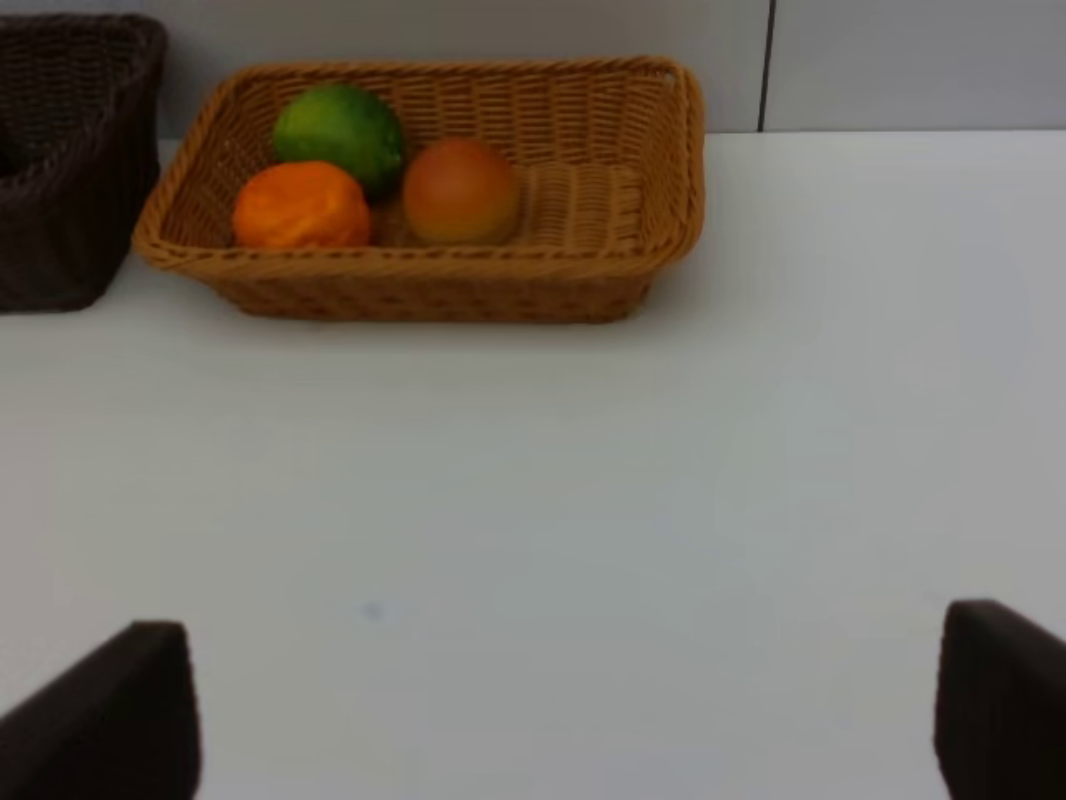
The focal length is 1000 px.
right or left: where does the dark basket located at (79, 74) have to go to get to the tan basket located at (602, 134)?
Right
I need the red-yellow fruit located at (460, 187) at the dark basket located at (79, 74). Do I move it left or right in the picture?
Left
